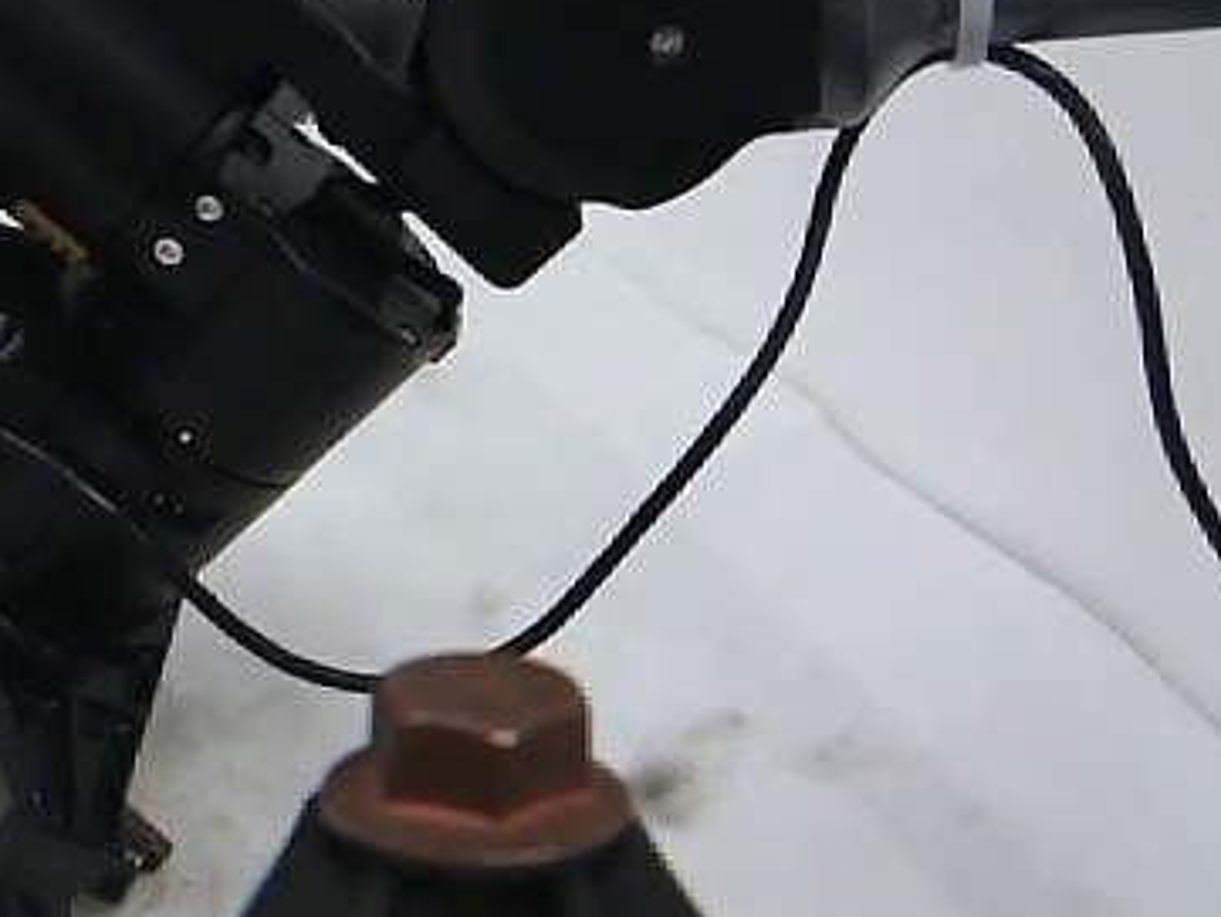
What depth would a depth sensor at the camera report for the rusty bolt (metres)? 0.103 m
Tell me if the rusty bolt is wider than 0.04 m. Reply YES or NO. NO
